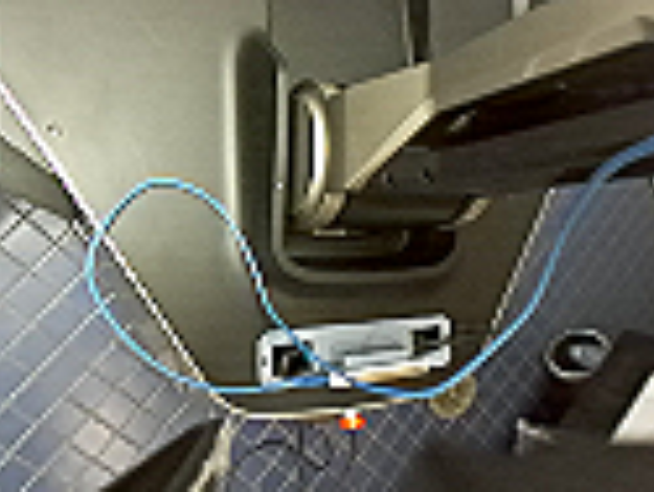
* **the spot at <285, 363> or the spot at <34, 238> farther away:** The spot at <34, 238>.
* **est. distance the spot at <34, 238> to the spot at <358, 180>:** 49.5 cm.
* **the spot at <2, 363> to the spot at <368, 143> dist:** 58.8 cm.
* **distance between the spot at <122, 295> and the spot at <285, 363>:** 34.1 cm.
